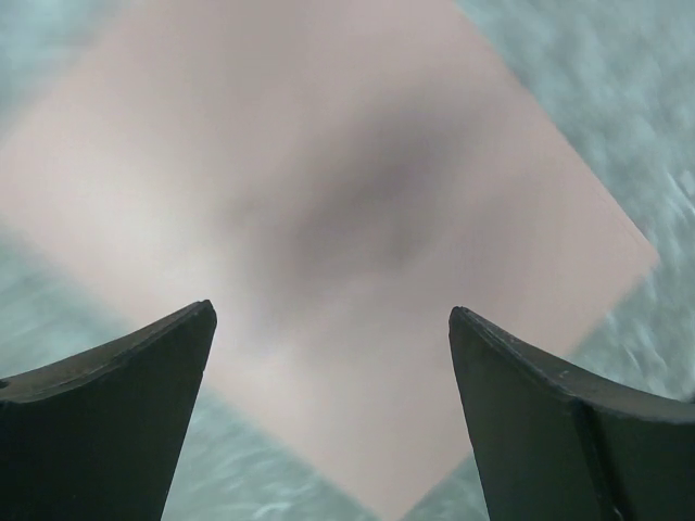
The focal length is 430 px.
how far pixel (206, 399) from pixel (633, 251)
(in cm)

27.9

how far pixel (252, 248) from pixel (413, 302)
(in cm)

10.0

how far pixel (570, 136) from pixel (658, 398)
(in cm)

20.6

